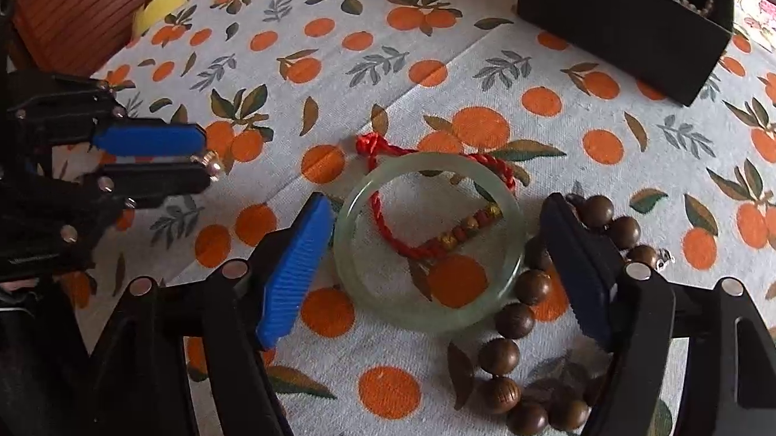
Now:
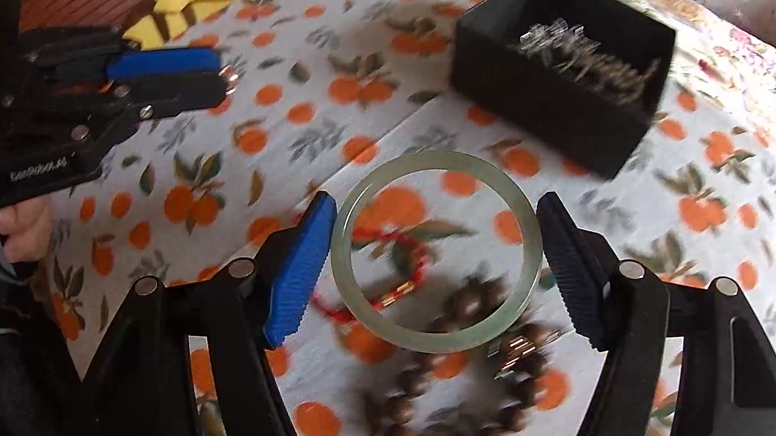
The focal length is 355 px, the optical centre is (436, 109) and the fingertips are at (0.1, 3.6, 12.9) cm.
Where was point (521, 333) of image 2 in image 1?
[634, 255]
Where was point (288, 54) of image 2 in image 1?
out of view
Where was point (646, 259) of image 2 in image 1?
[732, 184]
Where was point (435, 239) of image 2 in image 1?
[522, 160]
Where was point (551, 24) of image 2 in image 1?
out of view
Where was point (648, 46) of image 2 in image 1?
out of view
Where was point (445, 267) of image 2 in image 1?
[538, 189]
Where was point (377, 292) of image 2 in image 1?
[457, 220]
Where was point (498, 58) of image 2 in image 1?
out of view
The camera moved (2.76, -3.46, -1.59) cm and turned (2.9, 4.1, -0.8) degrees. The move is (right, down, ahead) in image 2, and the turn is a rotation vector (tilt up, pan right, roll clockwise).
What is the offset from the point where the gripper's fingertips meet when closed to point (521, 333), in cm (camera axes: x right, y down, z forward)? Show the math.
Same point in image 1: (634, 255)
Lens distortion: too large to triangulate
Depth by eye ≈ 12.5 cm
Right of the camera ≈ 3.6 cm
Down from the camera ≈ 9.5 cm
Offset = (right, down, depth) - fingertips = (3.6, 9.5, 12.5) - (0.1, 3.6, 12.9) = (3.5, 5.9, -0.4) cm
Would closing now pinch that exact spot? no
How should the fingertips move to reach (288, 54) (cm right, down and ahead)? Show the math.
Same point in image 1: out of view, so can't triangulate
Depth by eye ≈ 26.8 cm
Right of the camera ≈ -12.1 cm
Down from the camera ≈ -4.5 cm
Offset = (right, down, depth) - fingertips = (-12.1, -4.5, 26.8) - (0.1, 3.6, 12.9) = (-12.2, -8.1, 13.9) cm
Would closing now pinch that exact spot? no
